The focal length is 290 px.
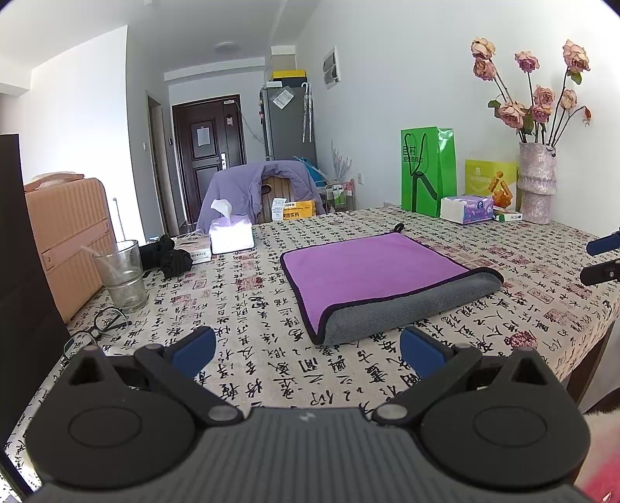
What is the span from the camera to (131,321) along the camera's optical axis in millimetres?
393

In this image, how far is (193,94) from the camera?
13.670 ft

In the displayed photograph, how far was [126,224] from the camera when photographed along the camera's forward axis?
257.5 cm

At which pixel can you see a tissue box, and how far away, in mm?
(231, 232), 656 mm

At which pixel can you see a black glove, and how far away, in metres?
(171,255), 0.553 metres

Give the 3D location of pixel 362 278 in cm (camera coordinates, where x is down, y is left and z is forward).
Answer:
(3.4, -8.7, 46.3)

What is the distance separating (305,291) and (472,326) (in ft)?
0.82

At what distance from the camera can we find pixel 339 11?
176.7 centimetres

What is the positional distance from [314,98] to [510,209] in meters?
2.79

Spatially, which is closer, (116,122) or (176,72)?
(116,122)

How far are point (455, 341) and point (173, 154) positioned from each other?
5.10 m

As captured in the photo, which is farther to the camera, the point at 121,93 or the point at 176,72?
the point at 176,72

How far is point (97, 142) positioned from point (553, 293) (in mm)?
3367

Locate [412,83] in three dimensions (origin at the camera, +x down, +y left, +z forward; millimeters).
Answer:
(-928, -553, 1267)

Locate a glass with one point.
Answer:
(124, 275)

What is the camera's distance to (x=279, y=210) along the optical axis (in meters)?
1.13

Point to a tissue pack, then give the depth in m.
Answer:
(467, 209), 0.691 m

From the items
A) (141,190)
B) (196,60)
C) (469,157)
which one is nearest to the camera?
(469,157)

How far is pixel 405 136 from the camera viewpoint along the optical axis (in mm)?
845

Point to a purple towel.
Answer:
[368, 267]

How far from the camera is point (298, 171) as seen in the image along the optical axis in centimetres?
129.0

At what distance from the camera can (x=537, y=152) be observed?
59.5 centimetres

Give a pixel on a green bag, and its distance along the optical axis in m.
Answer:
(426, 170), 0.804 m
